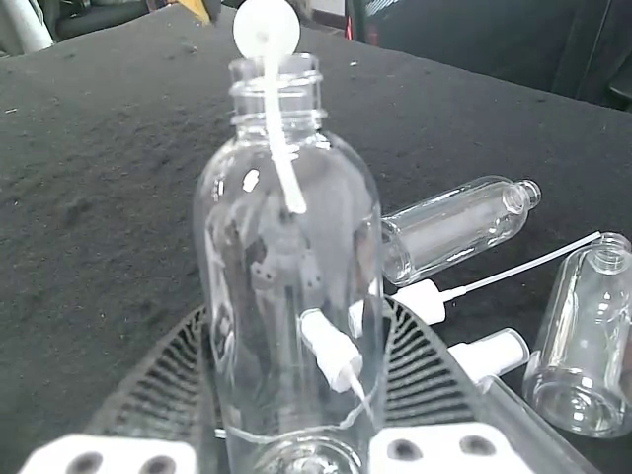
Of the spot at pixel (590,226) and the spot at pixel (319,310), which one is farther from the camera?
The spot at pixel (590,226).
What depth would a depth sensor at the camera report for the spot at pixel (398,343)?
5.5 inches.
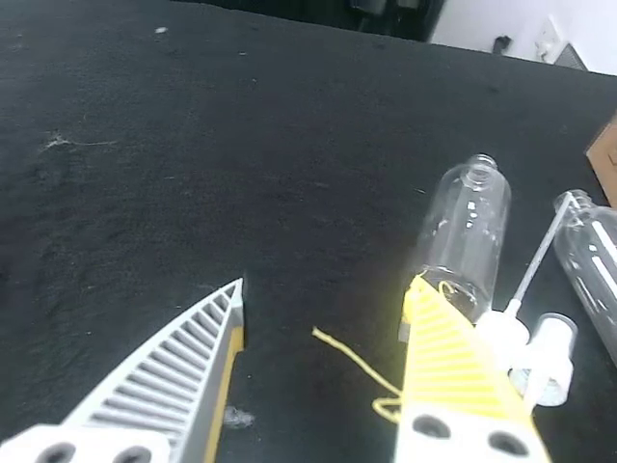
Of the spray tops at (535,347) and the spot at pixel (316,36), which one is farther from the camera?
The spot at pixel (316,36).
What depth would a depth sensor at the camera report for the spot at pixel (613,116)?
14.3 inches.
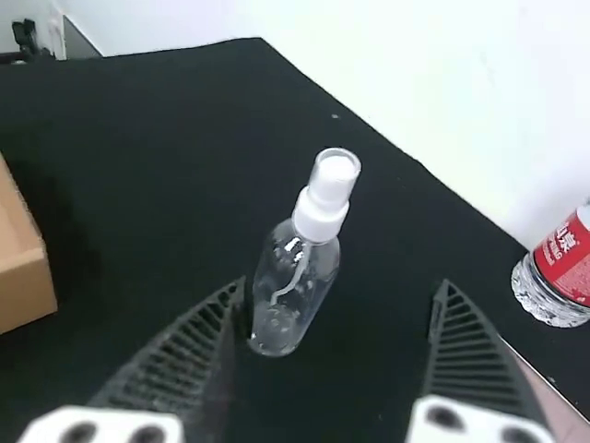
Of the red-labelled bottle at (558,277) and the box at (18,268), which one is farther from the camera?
The red-labelled bottle.
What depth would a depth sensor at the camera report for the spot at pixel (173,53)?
16.7 inches.
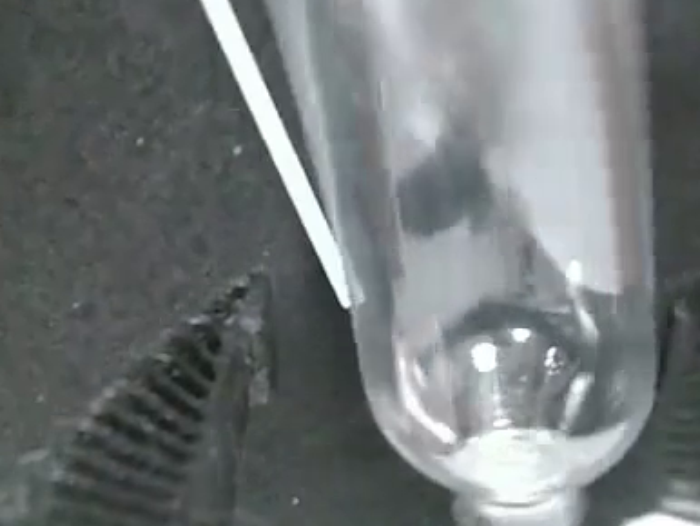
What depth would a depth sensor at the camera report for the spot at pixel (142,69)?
4.9 inches.
